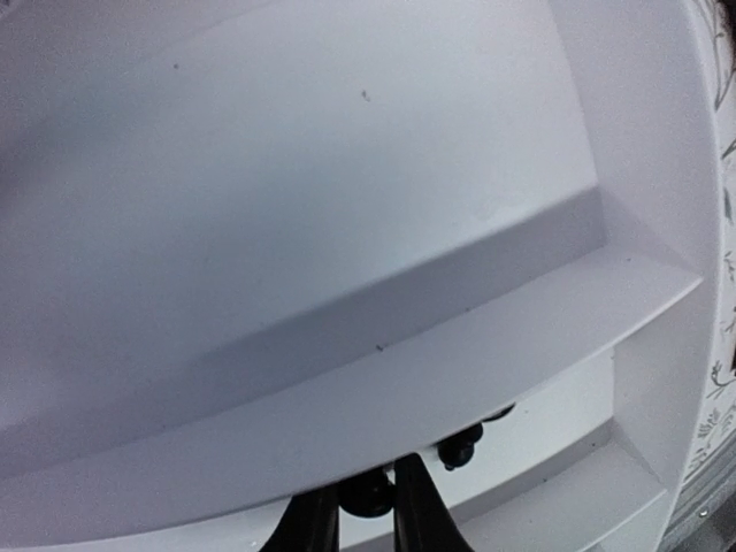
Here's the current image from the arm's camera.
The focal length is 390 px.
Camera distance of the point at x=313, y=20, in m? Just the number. 0.064
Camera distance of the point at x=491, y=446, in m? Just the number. 0.102
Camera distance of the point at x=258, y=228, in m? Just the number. 0.074
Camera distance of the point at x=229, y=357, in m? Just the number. 0.080
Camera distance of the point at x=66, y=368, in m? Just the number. 0.074
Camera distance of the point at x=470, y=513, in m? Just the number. 0.111
